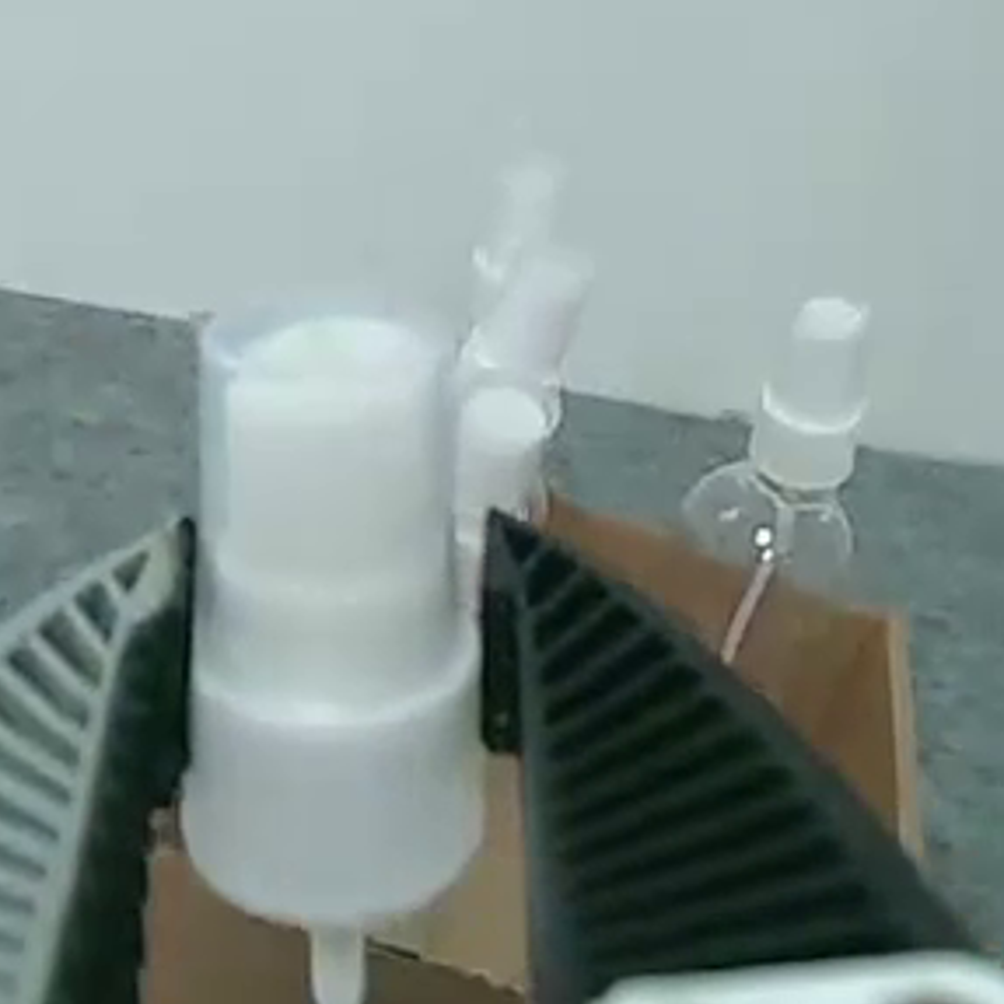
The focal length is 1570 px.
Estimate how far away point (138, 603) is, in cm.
11.4
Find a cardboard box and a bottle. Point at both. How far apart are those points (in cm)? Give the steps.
Cardboard box: pixel (229, 977), depth ≈ 32.2 cm
Bottle: pixel (767, 508), depth ≈ 38.9 cm
Difference across the image ≈ 15.2 cm
Depth difference = 38.9 − 32.2 = 6.7 cm
Total distance = √(difference across the image² + depth difference²) = √(15.2² + 6.7²) = 16.6 cm
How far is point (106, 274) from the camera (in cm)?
58.7
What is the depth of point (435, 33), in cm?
54.5
